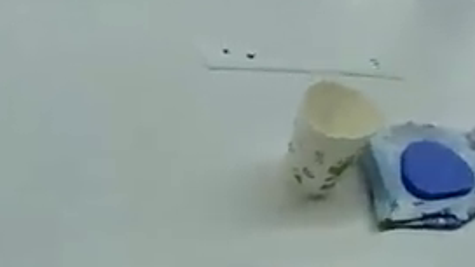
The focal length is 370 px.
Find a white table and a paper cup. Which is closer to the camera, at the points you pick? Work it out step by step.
White table: at (60, 149), depth ~ 31.2 cm
Paper cup: at (330, 136), depth ~ 24.8 cm
Comparison: 24.8 < 31.2
Closer to the camera: paper cup
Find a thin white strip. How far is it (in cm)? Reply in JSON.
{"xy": [301, 61], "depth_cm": 47.2}
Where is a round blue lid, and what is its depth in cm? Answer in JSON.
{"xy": [444, 175], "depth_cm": 33.0}
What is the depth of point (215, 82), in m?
0.412
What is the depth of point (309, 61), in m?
0.475
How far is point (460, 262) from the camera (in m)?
0.266
